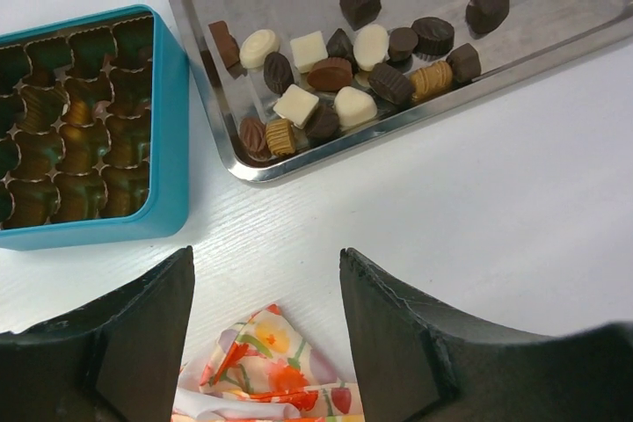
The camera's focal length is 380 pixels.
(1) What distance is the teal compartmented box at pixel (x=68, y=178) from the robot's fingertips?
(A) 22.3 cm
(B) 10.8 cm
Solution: (A)
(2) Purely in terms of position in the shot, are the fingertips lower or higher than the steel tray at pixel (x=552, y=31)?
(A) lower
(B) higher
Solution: (A)
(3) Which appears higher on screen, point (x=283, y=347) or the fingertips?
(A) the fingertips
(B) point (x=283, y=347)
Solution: (A)
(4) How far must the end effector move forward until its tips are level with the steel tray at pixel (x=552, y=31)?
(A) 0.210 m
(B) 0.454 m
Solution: (A)
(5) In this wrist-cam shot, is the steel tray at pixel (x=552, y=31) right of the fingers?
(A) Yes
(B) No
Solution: (A)
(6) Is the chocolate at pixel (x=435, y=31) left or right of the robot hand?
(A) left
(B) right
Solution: (B)
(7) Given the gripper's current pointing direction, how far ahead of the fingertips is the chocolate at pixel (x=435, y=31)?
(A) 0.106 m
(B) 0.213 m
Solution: (B)
